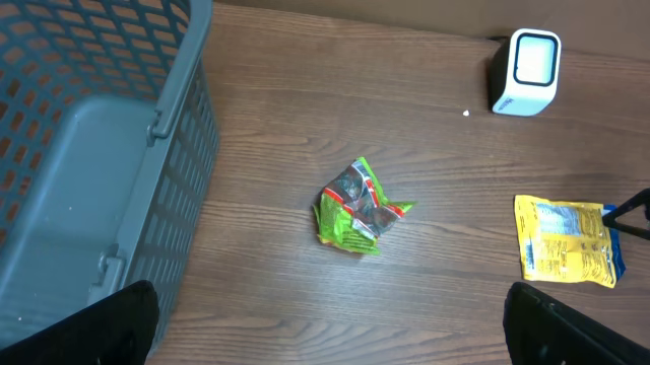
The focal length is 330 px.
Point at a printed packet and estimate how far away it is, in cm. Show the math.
Pixel: (570, 248)
Endpoints: (518, 236), (618, 246)
Size in the image = sqrt((618 - 518)^2 + (246 - 236)^2) = 100 px
True size ≈ 17.1 cm
Distance = focal length * true size / size in the image = 330 * 17.1 / 100 = 56.4 cm
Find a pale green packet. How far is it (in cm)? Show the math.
Pixel: (358, 213)
Endpoints: (326, 185), (381, 234)
Size in the image = sqrt((381 - 326)^2 + (234 - 185)^2) = 74 px
True size ≈ 10.7 cm
Distance = focal length * true size / size in the image = 330 * 10.7 / 74 = 47.7 cm
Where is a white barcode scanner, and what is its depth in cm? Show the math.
Pixel: (524, 67)
Endpoints: (520, 114), (528, 29)
Size in the image = sqrt((528 - 520)^2 + (114 - 29)^2) = 85 px
True size ≈ 14.1 cm
Distance = focal length * true size / size in the image = 330 * 14.1 / 85 = 54.7 cm
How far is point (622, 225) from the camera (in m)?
0.436
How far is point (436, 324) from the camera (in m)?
0.487
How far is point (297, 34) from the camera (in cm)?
61.0
